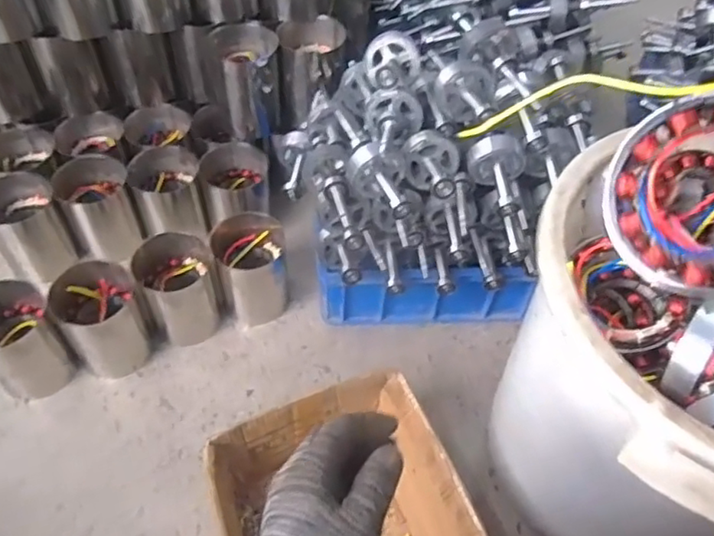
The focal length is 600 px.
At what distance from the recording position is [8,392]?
0.930 m

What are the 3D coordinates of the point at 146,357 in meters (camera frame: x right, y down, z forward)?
(-0.347, 0.148, 0.988)

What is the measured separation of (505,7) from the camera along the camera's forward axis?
106.4 centimetres

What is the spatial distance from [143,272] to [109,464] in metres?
0.291

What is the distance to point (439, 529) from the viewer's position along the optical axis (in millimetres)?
771

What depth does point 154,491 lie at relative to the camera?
862 millimetres

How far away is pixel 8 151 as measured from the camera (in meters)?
1.073

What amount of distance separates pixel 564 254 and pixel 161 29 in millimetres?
819

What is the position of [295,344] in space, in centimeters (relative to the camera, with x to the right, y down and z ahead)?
(-10.3, 12.9, 100.8)

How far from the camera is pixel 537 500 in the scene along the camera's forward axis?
76.5cm

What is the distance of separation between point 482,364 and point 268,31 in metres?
0.684

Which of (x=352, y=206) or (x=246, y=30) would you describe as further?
(x=246, y=30)

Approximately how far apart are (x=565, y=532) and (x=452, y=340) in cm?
36.4

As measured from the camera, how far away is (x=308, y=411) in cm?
81.8

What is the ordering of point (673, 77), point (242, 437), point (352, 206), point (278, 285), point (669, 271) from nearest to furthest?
point (669, 271) → point (242, 437) → point (352, 206) → point (278, 285) → point (673, 77)

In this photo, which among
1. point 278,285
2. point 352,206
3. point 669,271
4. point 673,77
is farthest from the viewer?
point 673,77

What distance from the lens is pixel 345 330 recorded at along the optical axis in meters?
1.040

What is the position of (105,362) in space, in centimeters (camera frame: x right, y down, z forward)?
(-39.9, 15.0, 95.2)

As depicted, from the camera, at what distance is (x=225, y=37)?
1014 millimetres

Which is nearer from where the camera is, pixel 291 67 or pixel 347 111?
pixel 347 111

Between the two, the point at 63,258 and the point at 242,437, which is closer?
the point at 242,437

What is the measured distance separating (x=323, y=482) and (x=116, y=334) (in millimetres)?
646

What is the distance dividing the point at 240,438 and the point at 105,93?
71.9 cm
